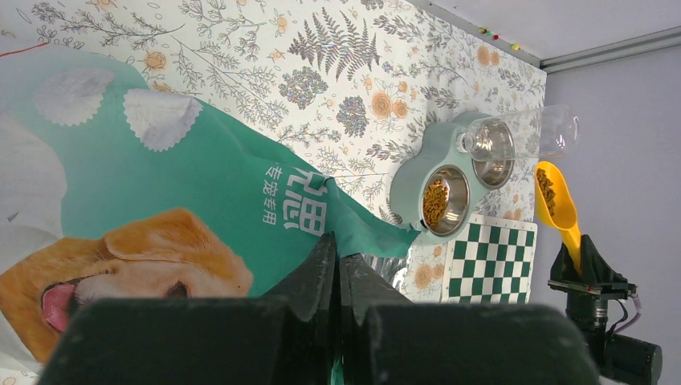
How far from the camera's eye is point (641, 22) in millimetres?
644

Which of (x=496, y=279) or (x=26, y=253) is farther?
(x=496, y=279)

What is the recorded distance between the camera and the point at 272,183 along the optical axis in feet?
0.50

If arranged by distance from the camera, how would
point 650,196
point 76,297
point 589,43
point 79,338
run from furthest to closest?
point 589,43, point 650,196, point 76,297, point 79,338

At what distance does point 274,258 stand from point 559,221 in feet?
1.82

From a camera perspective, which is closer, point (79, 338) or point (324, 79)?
point (79, 338)

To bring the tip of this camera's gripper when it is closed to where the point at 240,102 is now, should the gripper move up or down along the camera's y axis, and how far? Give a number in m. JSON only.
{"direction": "up", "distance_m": 0.136}

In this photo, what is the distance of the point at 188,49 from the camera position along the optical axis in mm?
392

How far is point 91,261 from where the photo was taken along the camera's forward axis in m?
0.16

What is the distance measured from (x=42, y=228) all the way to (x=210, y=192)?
80 mm

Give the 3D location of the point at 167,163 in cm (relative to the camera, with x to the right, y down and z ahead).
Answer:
(-8.3, -1.6, 16.3)

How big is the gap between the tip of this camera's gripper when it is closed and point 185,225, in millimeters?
71

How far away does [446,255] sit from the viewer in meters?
0.66

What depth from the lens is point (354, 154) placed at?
1.735ft

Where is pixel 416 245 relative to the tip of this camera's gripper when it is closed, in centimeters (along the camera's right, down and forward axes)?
(13.4, 6.8, 46.4)

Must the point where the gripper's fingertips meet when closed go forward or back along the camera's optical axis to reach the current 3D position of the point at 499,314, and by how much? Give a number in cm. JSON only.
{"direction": "back", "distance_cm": 11.6}

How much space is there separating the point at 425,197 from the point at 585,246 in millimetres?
268

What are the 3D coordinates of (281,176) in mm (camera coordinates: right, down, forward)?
(-27, -9, 153)

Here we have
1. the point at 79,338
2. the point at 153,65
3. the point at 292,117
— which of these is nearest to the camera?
the point at 79,338

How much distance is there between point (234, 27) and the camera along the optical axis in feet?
1.37

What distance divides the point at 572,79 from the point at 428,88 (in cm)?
45.1

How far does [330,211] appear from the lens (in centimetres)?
14.2

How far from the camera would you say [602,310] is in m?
0.56

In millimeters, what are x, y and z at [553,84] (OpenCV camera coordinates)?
(522, -276, 844)

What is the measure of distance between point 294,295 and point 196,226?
3.81 inches

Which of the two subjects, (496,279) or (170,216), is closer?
(170,216)

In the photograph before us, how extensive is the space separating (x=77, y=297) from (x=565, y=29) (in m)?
0.86
